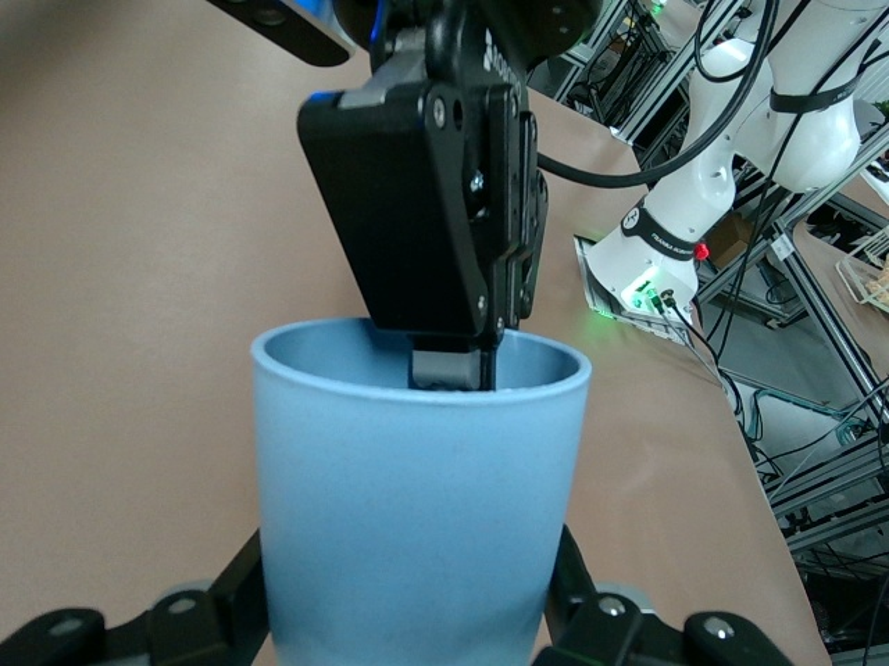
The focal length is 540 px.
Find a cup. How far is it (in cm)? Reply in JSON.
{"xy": [411, 505], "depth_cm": 9.9}
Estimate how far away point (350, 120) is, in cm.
11.3
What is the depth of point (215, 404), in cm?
51.0
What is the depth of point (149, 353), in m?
0.512
